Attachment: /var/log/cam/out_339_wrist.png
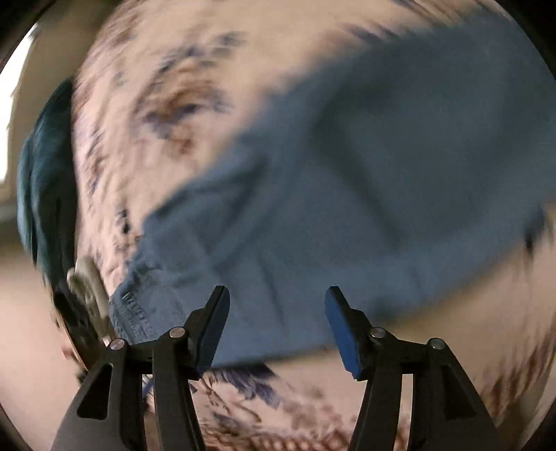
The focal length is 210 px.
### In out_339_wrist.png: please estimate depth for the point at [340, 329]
about 8.7 cm

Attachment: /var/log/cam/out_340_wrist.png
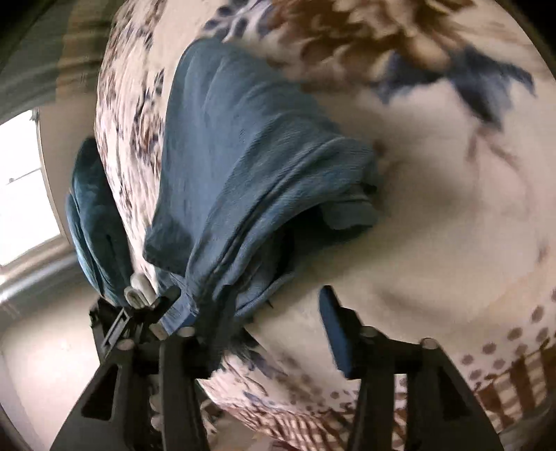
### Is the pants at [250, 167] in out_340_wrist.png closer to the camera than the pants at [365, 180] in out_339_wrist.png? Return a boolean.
true

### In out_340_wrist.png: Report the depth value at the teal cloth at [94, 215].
about 73.2 cm

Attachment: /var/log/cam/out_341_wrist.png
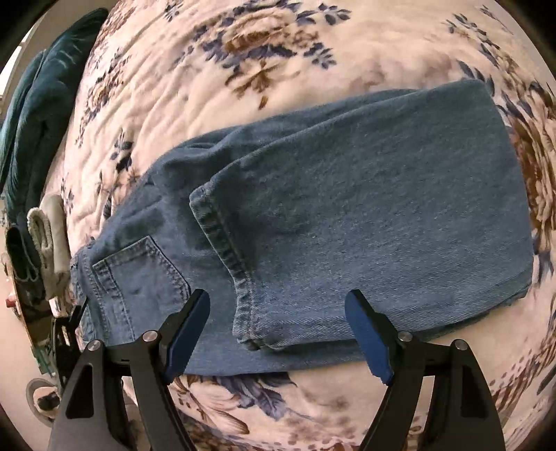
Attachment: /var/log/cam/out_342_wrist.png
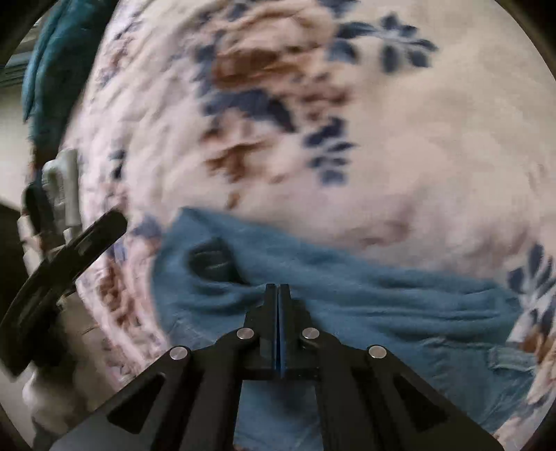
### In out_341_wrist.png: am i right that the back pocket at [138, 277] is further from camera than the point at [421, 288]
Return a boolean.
true

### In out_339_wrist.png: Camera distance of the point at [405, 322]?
about 12.5 cm

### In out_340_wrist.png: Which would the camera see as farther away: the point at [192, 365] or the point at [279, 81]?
the point at [279, 81]

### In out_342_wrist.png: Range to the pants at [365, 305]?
about 8.9 cm

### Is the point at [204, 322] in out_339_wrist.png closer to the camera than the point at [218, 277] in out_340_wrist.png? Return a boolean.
true

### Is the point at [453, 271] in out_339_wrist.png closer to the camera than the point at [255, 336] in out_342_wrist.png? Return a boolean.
false

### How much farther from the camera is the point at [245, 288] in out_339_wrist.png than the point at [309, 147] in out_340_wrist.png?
8.4 cm

